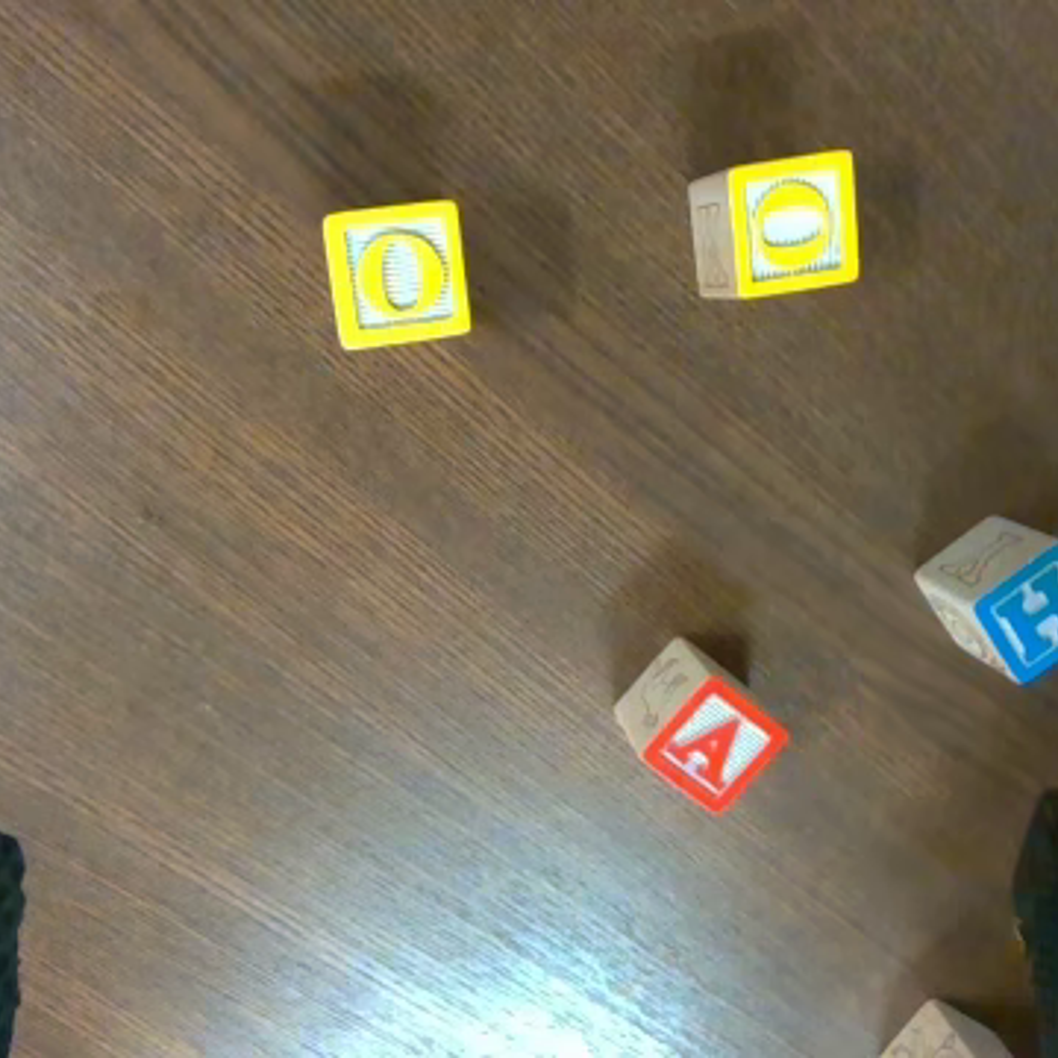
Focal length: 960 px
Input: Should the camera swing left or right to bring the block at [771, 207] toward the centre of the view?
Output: right
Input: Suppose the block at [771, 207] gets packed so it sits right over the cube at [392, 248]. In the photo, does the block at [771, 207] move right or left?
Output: left
